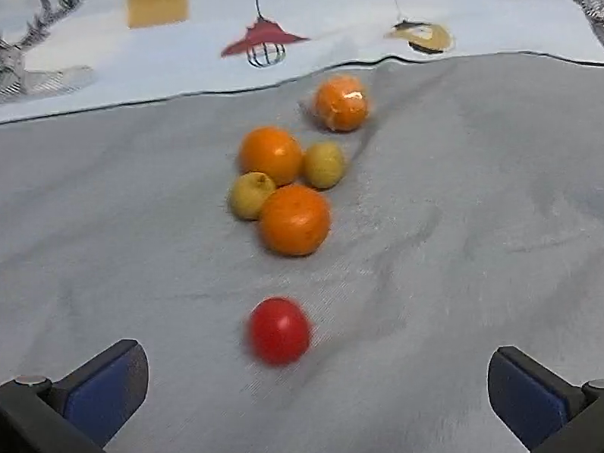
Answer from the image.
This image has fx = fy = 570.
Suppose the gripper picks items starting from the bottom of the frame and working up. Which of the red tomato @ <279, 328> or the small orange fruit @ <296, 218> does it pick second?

the small orange fruit

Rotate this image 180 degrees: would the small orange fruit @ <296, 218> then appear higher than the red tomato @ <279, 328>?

no

